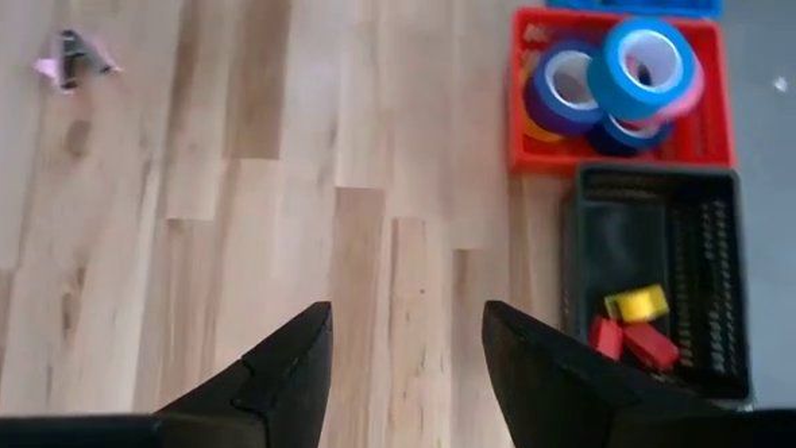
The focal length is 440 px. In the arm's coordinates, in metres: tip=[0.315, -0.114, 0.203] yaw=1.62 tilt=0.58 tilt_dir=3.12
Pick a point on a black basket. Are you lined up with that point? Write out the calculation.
Black basket: at (650, 216)
Going straight down, the gripper lands at: (373, 332)
Offset right in the picture ≈ 0.216 m
Offset up in the picture ≈ 0.090 m
Picture right, in the arm's axes = (cos(yaw), sin(yaw)) = (cos(1.62), sin(1.62)) = (-0.049, 0.999)
Picture up, in the arm's axes = (-sin(yaw), cos(yaw)) = (-0.999, -0.049)
Move = offset right × picture right + offset up × picture up = 0.216 × (-0.049, 0.999) + 0.090 × (-0.999, -0.049) = (-0.100, 0.211) m
New position = tip + move = (0.315, -0.114) + (-0.100, 0.211) = (0.215, 0.097) m
Length of the move = √((-0.100)² + 0.211²) = 0.233 m
Lined up (within 0.02 m)? 0.233 ≥ 0.02, so no
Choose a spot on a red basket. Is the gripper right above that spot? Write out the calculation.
Red basket: at (698, 146)
Going straight down, the gripper lands at: (373, 332)
Offset right in the picture ≈ 0.235 m
Offset up in the picture ≈ 0.135 m
Picture right, in the arm's axes = (cos(yaw), sin(yaw)) = (cos(1.62), sin(1.62)) = (-0.049, 0.999)
Picture up, in the arm's axes = (-sin(yaw), cos(yaw)) = (-0.999, -0.049)
Move = offset right × picture right + offset up × picture up = 0.235 × (-0.049, 0.999) + 0.135 × (-0.999, -0.049) = (-0.146, 0.228) m
New position = tip + move = (0.315, -0.114) + (-0.146, 0.228) = (0.169, 0.114) m
Length of the move = √((-0.146)² + 0.228²) = 0.271 m
Lined up (within 0.02 m)? 0.271 ≥ 0.02, so no
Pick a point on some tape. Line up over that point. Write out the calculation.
Tape: at (563, 108)
Going straight down, the gripper lands at: (373, 332)
Offset right in the picture ≈ 0.127 m
Offset up in the picture ≈ 0.151 m
Picture right, in the arm's axes = (cos(yaw), sin(yaw)) = (cos(1.62), sin(1.62)) = (-0.049, 0.999)
Picture up, in the arm's axes = (-sin(yaw), cos(yaw)) = (-0.999, -0.049)
Move = offset right × picture right + offset up × picture up = 0.127 × (-0.049, 0.999) + 0.151 × (-0.999, -0.049) = (-0.157, 0.119) m
New position = tip + move = (0.315, -0.114) + (-0.157, 0.119) = (0.158, 0.005) m
Length of the move = √((-0.157)² + 0.119²) = 0.197 m
Already lined up (within 0.02 m)? 0.197 ≥ 0.02, so no
